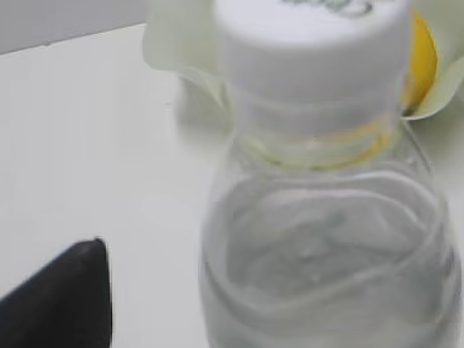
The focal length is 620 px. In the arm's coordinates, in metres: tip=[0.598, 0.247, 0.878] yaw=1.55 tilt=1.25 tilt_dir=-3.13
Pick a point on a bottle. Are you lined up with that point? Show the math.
Bottle: at (330, 272)
Going straight down, the gripper lands at: (287, 301)
Error right in the picture ~ 0.008 m
Error up in the picture ~ -0.001 m
Picture right, in the arm's axes = (cos(yaw), sin(yaw)) = (cos(1.55), sin(1.55)) = (0.021, 1.000)
Picture up, in the arm's axes = (-sin(yaw), cos(yaw)) = (-1.000, 0.021)
Move = error right * picture right + error up * picture up = 0.008 * (0.021, 1.000) + (-0.001) * (-1.000, 0.021) = (0.001, 0.008) m
New position = tip + move = (0.598, 0.247) + (0.001, 0.008) = (0.599, 0.255) m
Distance to move = sqrt(0.001**2 + 0.008**2) = 0.008 m
Lined up (within 0.02 m)? 0.008 < 0.02, so yes
